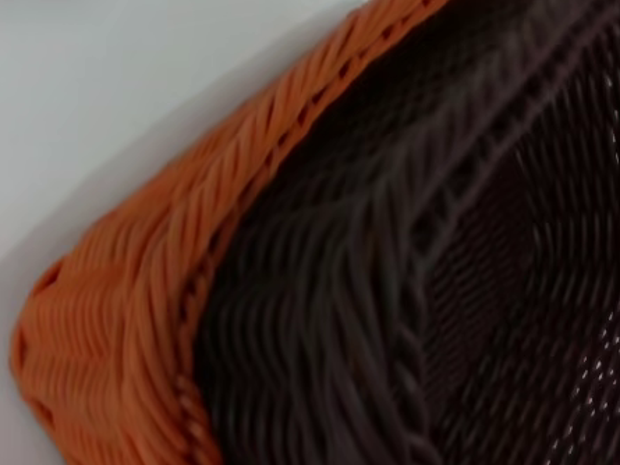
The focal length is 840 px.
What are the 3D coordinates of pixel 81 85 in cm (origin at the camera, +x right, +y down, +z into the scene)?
(-6.9, -4.5, 25.3)

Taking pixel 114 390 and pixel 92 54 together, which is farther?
pixel 92 54

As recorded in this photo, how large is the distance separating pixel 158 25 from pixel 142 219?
104 mm

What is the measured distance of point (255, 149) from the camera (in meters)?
0.19

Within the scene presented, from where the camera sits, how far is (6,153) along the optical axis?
233mm

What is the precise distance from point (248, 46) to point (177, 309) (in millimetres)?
173

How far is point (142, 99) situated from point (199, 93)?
0.03 meters

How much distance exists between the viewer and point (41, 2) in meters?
0.24

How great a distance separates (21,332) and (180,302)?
0.08 meters

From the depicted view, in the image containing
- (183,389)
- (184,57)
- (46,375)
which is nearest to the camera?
(183,389)

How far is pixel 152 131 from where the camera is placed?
10.87 inches

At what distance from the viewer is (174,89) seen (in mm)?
284

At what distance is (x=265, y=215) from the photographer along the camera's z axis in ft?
0.61

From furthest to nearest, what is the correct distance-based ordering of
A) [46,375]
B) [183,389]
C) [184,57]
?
[184,57] → [46,375] → [183,389]

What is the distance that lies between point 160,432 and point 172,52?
15.9cm

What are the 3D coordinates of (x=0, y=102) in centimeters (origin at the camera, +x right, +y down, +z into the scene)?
(-8.6, -3.6, 23.1)

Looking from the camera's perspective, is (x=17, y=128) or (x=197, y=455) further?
(x=17, y=128)

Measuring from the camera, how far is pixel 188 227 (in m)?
0.17

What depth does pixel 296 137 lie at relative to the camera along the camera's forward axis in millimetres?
202

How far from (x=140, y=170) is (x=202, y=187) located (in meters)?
0.10

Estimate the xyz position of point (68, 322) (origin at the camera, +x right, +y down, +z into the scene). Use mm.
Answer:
(-57, 21, 197)

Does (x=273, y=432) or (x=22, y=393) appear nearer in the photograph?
(x=273, y=432)

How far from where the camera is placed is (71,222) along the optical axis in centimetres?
25.1
